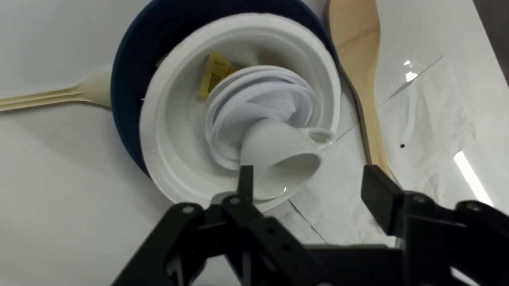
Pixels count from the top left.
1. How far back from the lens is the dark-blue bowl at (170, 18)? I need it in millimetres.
205 mm.
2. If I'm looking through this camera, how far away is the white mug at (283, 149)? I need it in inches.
7.8 in.
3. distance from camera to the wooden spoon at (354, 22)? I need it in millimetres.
279 mm.
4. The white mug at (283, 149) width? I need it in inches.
2.4 in.
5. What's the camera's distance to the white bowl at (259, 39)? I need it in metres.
0.198 m.
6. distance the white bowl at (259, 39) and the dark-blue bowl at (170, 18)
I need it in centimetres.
6.5 cm.
